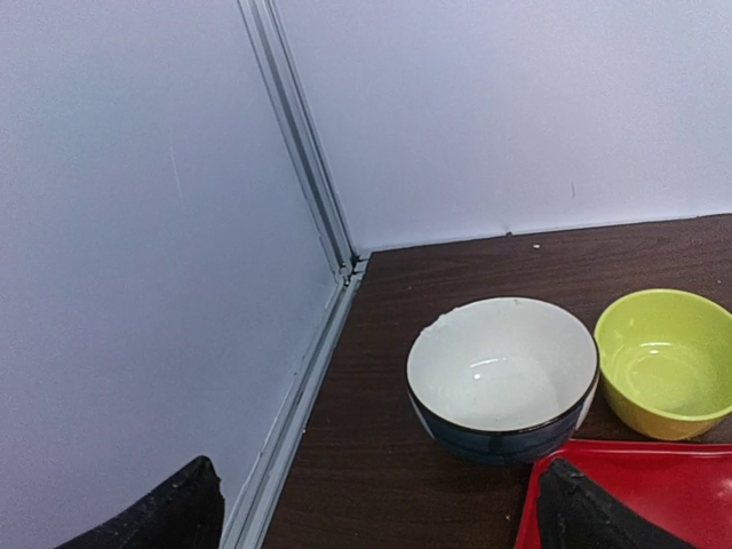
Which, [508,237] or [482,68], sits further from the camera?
[508,237]

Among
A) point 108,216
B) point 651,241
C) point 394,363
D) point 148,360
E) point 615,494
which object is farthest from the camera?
point 651,241

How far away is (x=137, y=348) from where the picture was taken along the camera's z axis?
208 mm

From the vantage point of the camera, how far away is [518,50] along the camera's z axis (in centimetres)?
35.3

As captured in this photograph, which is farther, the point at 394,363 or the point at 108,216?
the point at 394,363

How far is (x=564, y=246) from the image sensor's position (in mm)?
394

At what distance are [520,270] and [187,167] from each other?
0.33m

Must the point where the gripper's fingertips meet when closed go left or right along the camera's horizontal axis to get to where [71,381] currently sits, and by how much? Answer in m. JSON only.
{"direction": "left", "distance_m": 0.164}

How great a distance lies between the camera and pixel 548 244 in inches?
15.97

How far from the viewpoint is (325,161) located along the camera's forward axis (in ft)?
1.55

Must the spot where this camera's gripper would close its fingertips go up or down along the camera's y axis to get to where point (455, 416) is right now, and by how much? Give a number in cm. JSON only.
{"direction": "down", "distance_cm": 2.9}

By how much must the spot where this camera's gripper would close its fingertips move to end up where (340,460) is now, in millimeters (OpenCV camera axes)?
(-26, 70, 159)

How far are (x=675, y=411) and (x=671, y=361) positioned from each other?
0.136 feet

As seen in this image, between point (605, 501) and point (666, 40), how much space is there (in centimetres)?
49.2

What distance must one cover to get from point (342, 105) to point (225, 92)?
0.507 ft

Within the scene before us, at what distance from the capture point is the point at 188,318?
0.26 metres

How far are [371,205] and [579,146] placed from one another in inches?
10.80

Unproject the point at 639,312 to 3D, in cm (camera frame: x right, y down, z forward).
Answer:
(18.9, 1.9, 23.1)

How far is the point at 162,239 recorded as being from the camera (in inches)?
9.45

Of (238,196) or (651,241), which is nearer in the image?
(238,196)

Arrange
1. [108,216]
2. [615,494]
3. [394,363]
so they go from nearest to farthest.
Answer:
[615,494] < [108,216] < [394,363]

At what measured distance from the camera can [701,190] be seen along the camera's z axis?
371mm

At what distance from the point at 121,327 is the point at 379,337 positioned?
223mm

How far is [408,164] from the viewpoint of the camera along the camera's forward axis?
0.45 metres

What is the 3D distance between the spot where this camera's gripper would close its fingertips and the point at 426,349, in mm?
151

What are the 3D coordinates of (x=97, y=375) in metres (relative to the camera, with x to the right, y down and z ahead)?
(-0.157, 0.051, 0.175)

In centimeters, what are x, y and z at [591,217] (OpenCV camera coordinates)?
(27.7, -8.8, 43.5)
